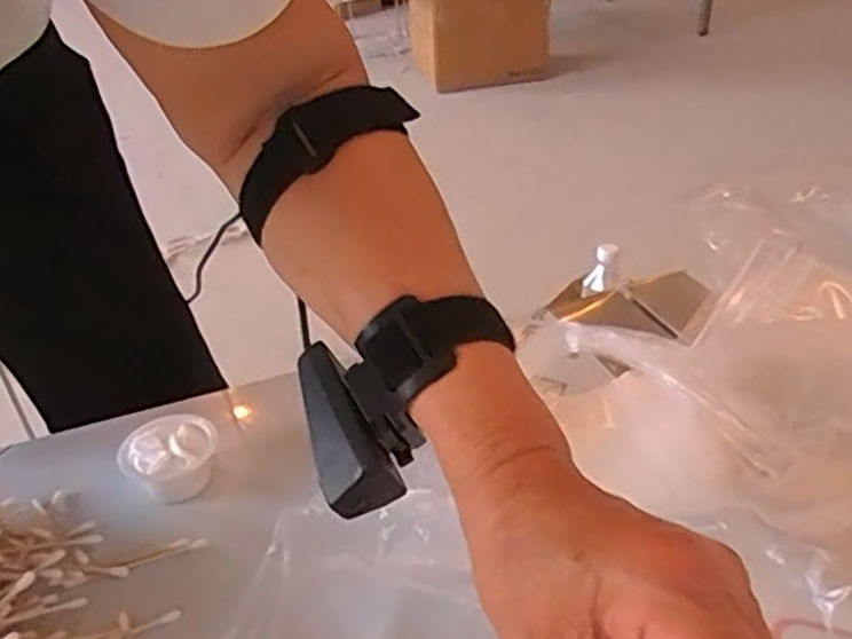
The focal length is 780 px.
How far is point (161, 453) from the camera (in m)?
0.44
